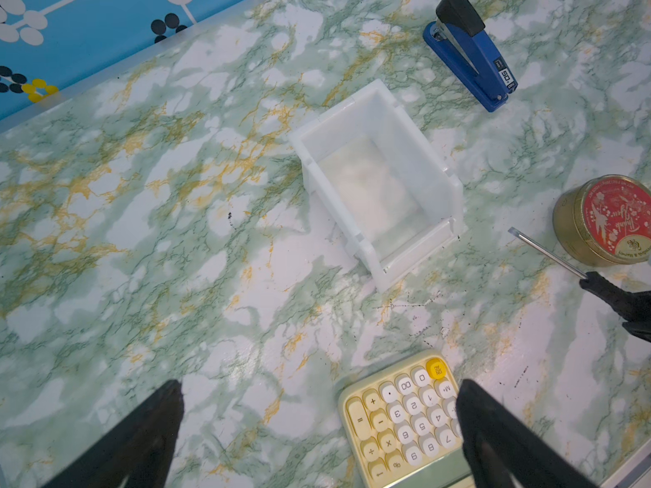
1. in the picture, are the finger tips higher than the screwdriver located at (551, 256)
No.
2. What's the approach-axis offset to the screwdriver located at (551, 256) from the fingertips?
Close to 23.1 cm.
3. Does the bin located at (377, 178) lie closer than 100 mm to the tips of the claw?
No
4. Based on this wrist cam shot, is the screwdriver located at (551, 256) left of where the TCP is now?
No
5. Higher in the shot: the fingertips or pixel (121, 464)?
In the shot, the fingertips appear higher than pixel (121, 464).
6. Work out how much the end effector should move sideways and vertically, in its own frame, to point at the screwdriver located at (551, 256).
You'd move 29.2 cm right and 9.0 cm down.
